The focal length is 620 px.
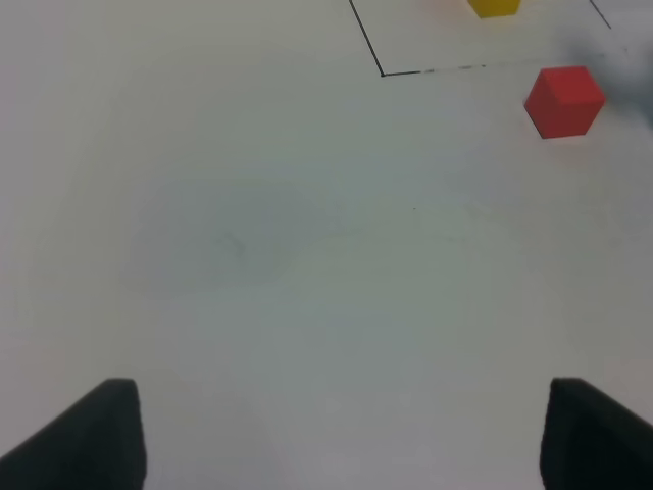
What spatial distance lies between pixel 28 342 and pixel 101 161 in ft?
0.458

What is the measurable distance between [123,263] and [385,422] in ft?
0.613

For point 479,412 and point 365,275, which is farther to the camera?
point 365,275

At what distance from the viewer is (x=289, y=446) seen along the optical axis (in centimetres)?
33.2

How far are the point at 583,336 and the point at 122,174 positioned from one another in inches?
12.58

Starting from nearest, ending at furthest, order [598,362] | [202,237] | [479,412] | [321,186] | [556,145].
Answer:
[479,412], [598,362], [202,237], [321,186], [556,145]

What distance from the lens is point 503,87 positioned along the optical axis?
51.1 cm

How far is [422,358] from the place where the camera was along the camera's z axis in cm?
36.7

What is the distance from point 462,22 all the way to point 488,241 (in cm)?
23.8

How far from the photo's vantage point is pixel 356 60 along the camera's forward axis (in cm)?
51.7

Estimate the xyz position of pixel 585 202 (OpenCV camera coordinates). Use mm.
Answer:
(185, -28, 445)

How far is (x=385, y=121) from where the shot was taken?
1.571ft

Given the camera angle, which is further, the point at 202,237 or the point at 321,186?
the point at 321,186

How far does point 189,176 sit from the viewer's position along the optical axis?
17.14 inches

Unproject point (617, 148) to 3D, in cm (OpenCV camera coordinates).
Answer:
(22.3, -7.1, 47.8)

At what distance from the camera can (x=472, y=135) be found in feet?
1.564

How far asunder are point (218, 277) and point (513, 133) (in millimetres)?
254

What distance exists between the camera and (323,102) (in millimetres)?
487

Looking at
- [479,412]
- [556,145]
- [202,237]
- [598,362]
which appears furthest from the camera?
[556,145]

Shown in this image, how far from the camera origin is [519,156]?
467mm

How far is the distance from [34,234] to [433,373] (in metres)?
0.264

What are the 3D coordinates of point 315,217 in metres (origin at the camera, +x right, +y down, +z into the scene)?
(-0.006, -0.016, 0.422)

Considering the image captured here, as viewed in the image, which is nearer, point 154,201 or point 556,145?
point 154,201
